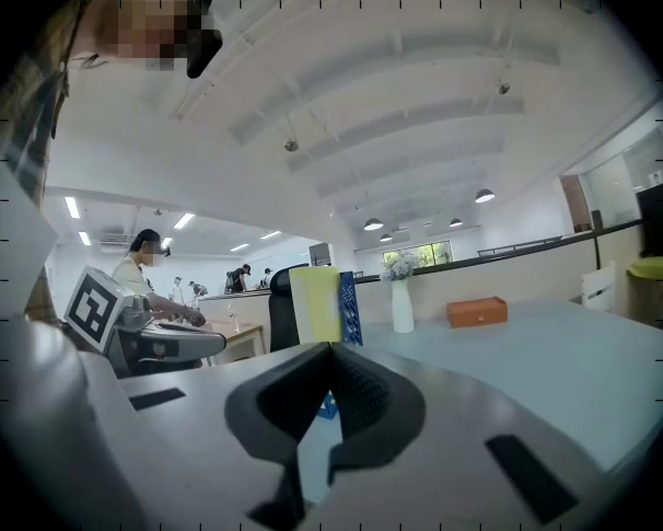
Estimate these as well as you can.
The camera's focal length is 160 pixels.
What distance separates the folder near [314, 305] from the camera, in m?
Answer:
0.33 metres, roughly.
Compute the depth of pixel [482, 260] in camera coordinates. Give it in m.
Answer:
Depth: 0.64 metres.
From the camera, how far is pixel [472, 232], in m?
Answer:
Close to 4.99 metres.
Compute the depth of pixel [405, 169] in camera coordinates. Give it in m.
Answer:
That's 3.66 metres.
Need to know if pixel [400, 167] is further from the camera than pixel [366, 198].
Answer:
No.
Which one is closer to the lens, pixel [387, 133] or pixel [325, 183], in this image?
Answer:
That would be pixel [387, 133].
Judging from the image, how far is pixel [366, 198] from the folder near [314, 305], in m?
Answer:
Estimated: 5.17 metres.
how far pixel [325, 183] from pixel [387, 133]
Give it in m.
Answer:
2.03 metres or so.
